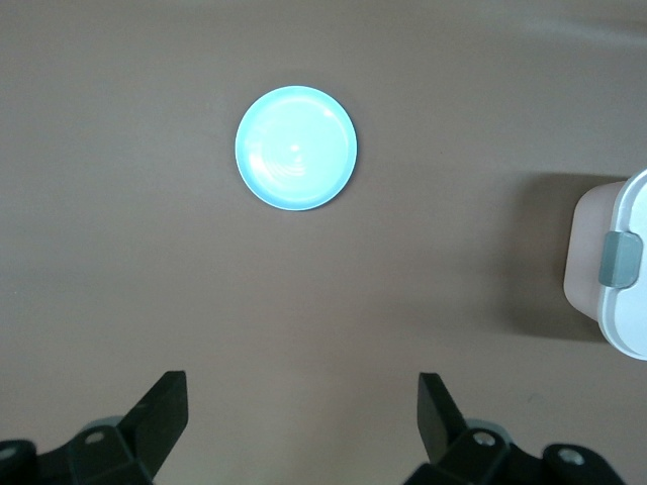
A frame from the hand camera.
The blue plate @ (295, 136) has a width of 18.4 cm.
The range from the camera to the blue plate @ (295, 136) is 60.3 cm.
